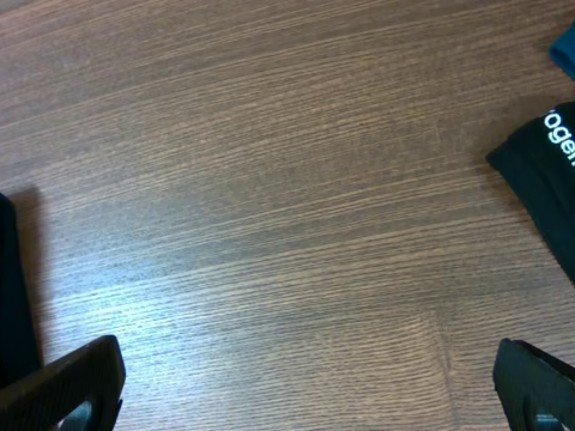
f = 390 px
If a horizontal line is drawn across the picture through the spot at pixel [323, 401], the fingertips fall above it.
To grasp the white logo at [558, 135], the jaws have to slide right.
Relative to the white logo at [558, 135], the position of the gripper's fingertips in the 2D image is lower.
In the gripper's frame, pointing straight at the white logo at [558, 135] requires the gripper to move up.
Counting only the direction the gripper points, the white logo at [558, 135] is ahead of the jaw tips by 11.3 centimeters.
